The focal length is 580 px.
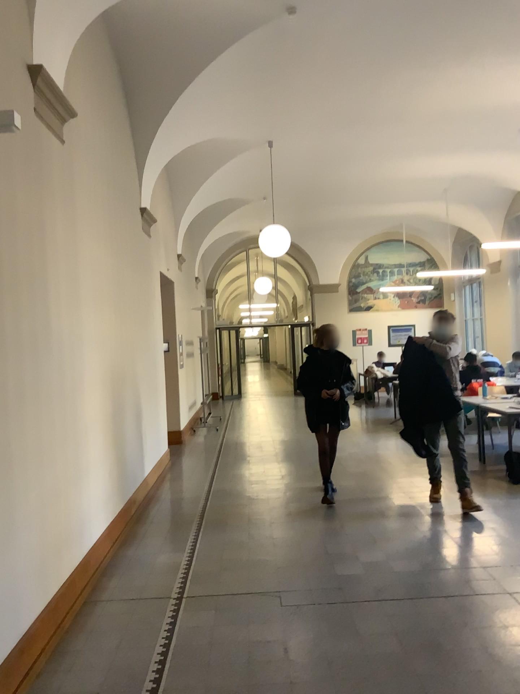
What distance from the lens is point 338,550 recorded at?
4340mm

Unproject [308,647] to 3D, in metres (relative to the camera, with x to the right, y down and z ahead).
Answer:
(0.26, 1.60, 2.99)

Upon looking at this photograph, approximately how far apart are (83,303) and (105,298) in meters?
0.69

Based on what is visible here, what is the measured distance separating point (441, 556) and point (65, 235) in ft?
11.2

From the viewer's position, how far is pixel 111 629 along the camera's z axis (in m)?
3.28

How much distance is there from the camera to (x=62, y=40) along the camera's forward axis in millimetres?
3592

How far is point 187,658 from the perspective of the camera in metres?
2.94

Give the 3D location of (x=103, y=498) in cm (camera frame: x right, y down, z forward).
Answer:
(-122, 125, 452)

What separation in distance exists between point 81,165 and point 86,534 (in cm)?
267

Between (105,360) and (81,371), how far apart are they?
0.75 m

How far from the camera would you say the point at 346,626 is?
3191 mm

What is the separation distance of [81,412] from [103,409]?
25.2 inches

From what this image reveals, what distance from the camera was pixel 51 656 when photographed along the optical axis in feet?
9.96

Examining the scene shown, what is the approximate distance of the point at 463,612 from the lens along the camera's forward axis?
3299 mm

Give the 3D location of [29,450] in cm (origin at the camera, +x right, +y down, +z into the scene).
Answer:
(-119, 57, 300)

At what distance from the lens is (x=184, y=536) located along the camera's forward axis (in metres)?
4.78

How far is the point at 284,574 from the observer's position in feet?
12.9
